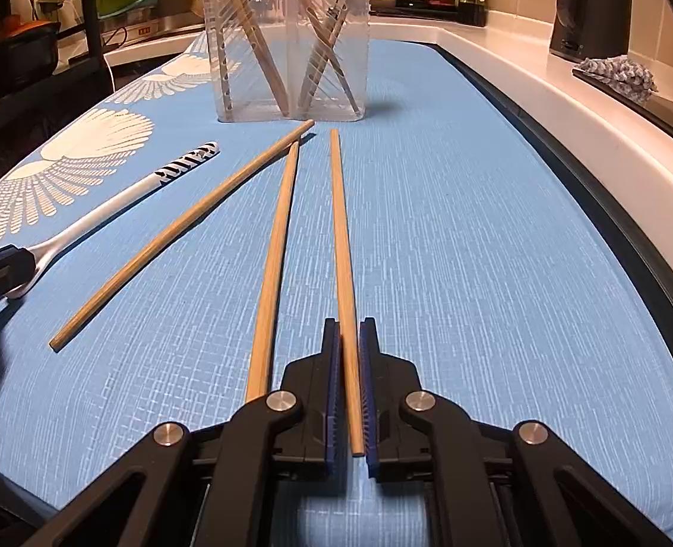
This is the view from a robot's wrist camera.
(1) Is the spot at column 633, row 104 set back farther from the camera than the spot at column 393, row 419? (yes/no)
Solution: yes
(2) Tell me how far into the scene the spot at column 87, row 358 sits, measured from the camera.
Solution: 12.0 cm
(3) Is the gap between the camera and the spot at column 401, row 133 smaller than 50 cm? (yes/no)
Solution: yes
(4) What's the depth of the spot at column 563, row 103 in this frame?
Solution: 22.4 cm
(5) Is the spot at column 481, row 153 less than 47 cm out from the lens? (yes/no)
Solution: yes
(6) How far is the spot at column 87, row 147 from where the picture was taken?
Solution: 28.8 cm
